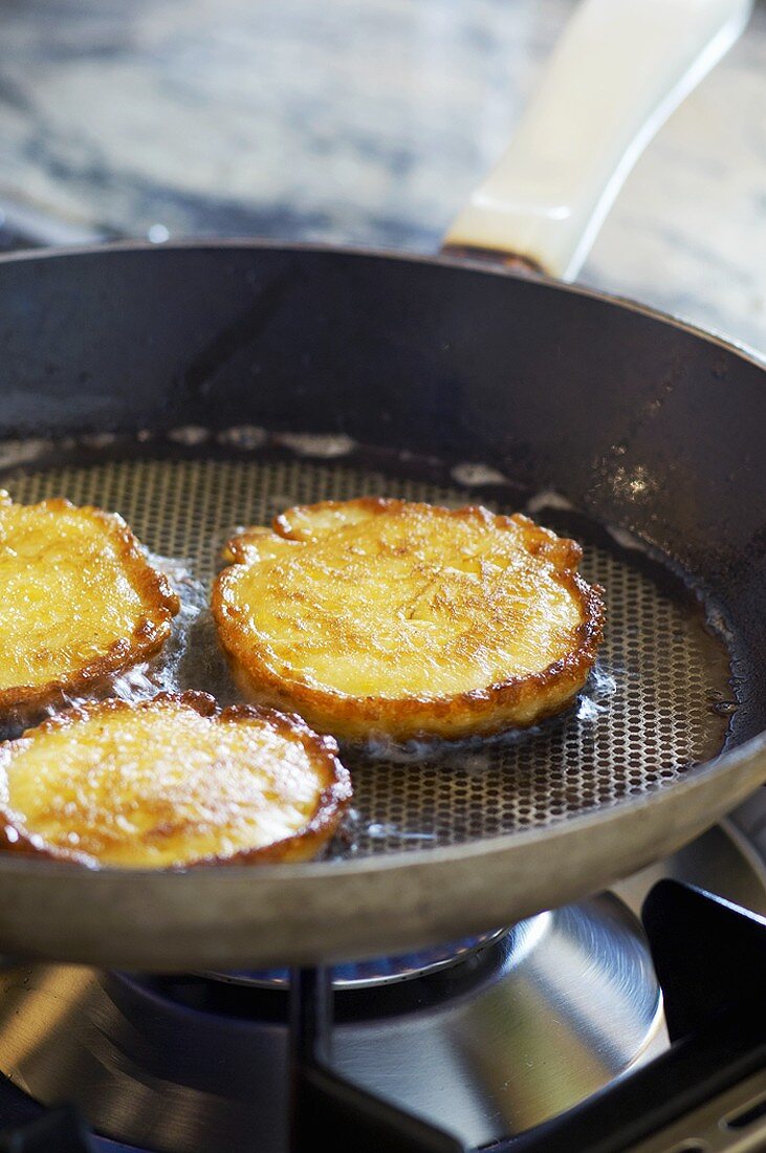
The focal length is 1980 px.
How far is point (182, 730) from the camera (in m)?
0.443
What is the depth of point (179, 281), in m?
0.590
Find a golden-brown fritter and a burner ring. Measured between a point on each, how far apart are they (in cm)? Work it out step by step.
Golden-brown fritter: pixel (406, 619), depth ≈ 48.6 cm
Burner ring: pixel (370, 967), depth ≈ 44.9 cm
Gap in the image plane ≈ 7.9 cm
Depth gap = 48.6 − 44.9 = 3.7 cm
Straight-line distance = √(gap in the image plane² + depth gap²) = √(7.9² + 3.7²) = 8.7 cm
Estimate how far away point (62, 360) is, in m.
0.586
